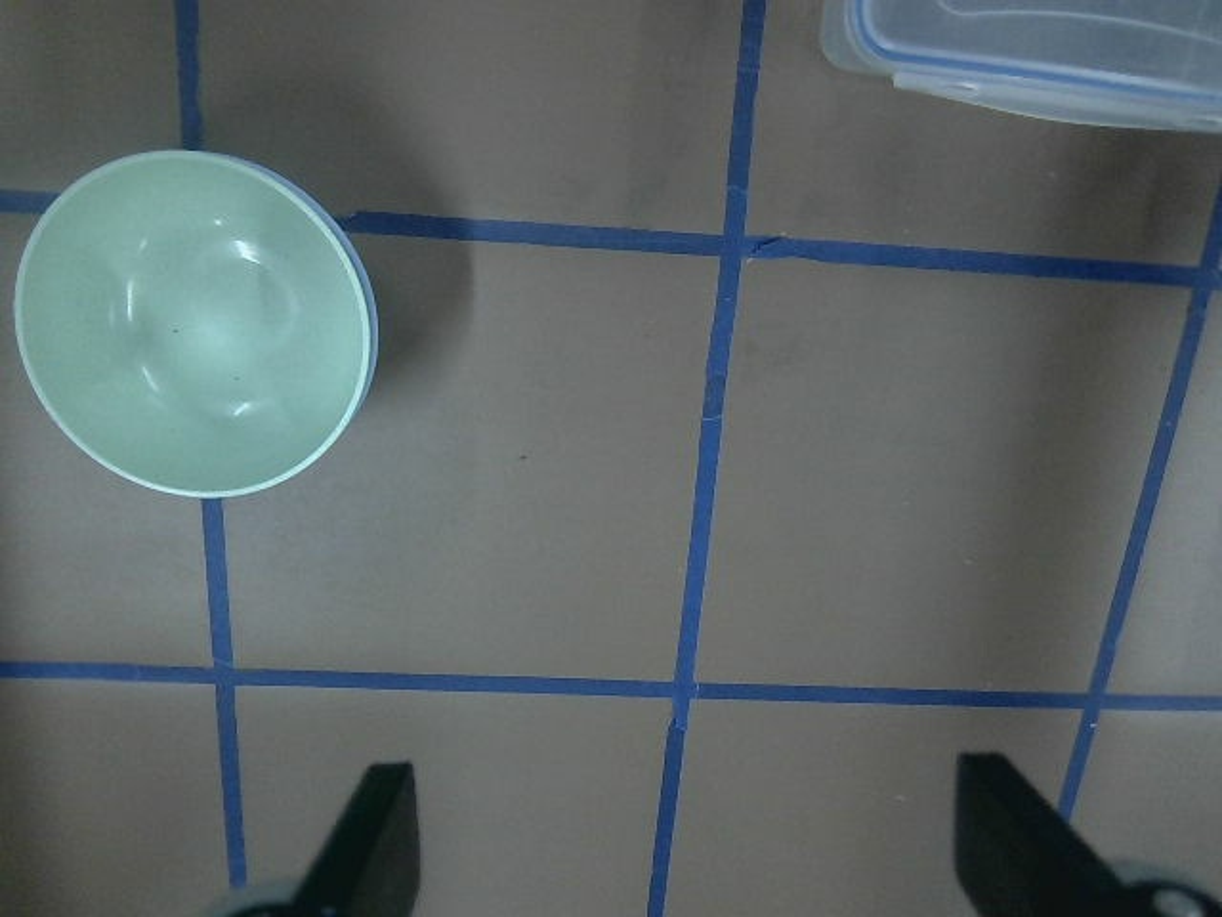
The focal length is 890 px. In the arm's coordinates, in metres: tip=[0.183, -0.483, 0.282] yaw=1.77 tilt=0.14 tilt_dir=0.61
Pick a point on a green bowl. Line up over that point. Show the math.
Green bowl: pixel (197, 316)
Going straight down, the gripper lands at: (606, 436)
Offset right in the picture ≈ -0.186 m
Offset up in the picture ≈ 0.065 m
Picture right, in the arm's axes = (cos(yaw), sin(yaw)) = (cos(1.77), sin(1.77)) = (-0.198, 0.980)
Picture up, in the arm's axes = (-sin(yaw), cos(yaw)) = (-0.980, -0.198)
Move = offset right × picture right + offset up × picture up = -0.186 × (-0.198, 0.980) + 0.065 × (-0.980, -0.198) = (-0.027, -0.195) m
Target = tip + move = (0.183, -0.483) + (-0.027, -0.195) = (0.156, -0.678) m
Length of the move = √((-0.027)² + (-0.195)²) = 0.197 m
Lined up already (within 0.02 m)? 0.197 ≥ 0.02, so no
